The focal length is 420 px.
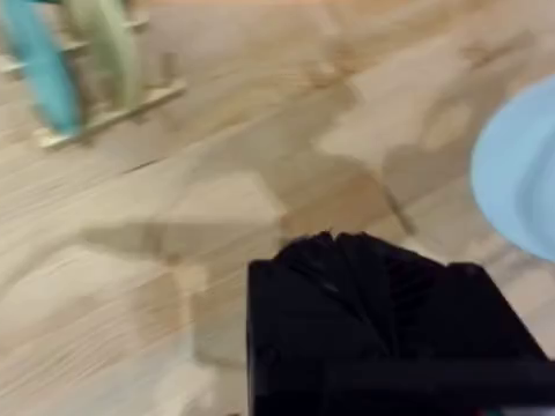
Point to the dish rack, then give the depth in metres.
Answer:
(109, 114), 0.334 metres

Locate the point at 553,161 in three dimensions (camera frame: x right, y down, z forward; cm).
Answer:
(15.8, -2.7, 25.9)

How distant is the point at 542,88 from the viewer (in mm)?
241

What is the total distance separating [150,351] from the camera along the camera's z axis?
0.328 m

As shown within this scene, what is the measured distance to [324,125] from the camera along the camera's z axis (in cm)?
40.6

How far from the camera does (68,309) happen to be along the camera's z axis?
315 millimetres

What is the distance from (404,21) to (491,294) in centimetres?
37.6

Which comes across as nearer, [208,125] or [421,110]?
[208,125]

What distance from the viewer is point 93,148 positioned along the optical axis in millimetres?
340

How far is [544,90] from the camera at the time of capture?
241 millimetres

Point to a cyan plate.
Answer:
(35, 69)

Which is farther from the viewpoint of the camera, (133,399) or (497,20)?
(497,20)

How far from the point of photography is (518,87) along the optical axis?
48.1 centimetres

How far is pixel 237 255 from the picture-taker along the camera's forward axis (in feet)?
1.185

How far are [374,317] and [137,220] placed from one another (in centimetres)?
24.8

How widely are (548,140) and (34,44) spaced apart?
31.2cm

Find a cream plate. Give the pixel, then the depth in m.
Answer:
(109, 52), 0.279 m

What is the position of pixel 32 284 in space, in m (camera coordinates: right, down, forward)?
(-0.190, 0.060, 0.310)

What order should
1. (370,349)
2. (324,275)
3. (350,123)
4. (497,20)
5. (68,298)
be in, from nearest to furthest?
(370,349), (324,275), (68,298), (350,123), (497,20)

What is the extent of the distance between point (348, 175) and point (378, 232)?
0.199 ft

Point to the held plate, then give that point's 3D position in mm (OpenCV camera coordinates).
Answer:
(554, 173), at (162, -20, 264)
